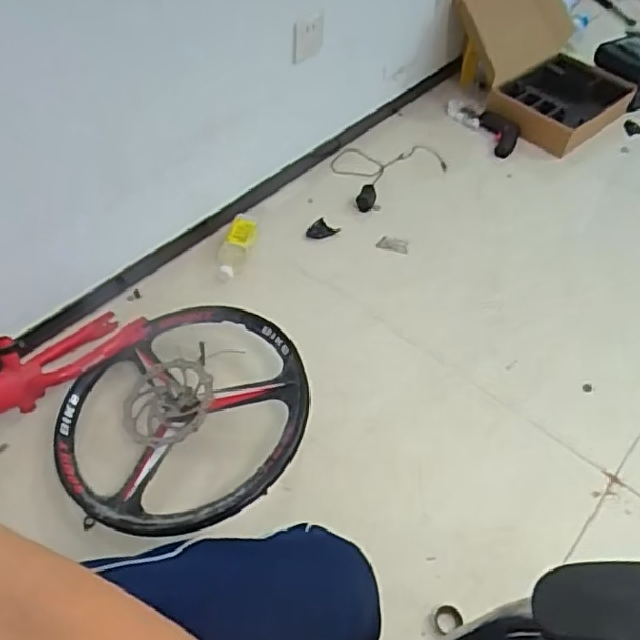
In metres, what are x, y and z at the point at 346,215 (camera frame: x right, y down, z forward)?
(0.062, -0.243, 1.495)

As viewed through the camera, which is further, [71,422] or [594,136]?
[594,136]

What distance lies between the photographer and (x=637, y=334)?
1.311 m

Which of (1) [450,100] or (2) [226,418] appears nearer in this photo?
(2) [226,418]

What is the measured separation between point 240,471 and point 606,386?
0.702m

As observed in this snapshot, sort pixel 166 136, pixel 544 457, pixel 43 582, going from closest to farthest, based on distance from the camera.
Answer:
1. pixel 43 582
2. pixel 166 136
3. pixel 544 457

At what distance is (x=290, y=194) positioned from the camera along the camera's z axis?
149.7 cm

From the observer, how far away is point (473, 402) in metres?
1.157

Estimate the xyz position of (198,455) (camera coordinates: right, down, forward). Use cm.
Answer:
(-21.8, 24.3, 115.8)

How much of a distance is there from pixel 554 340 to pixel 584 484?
29.2cm

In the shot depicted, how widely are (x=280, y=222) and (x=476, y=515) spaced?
75.7 centimetres

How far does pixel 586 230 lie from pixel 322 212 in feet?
1.970

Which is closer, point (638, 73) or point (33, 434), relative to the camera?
point (33, 434)

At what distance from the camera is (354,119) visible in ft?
5.412

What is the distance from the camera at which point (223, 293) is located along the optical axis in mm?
1333

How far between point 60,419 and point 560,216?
1133mm

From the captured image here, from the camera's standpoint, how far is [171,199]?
1123 millimetres

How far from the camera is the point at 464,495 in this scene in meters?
1.081

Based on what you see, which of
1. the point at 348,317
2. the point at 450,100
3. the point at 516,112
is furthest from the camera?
the point at 450,100

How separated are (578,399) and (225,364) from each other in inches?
26.13

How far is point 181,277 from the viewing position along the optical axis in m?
1.320

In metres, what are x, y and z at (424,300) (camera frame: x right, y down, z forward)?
(0.207, -0.039, 1.277)

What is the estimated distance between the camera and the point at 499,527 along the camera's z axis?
1056 mm
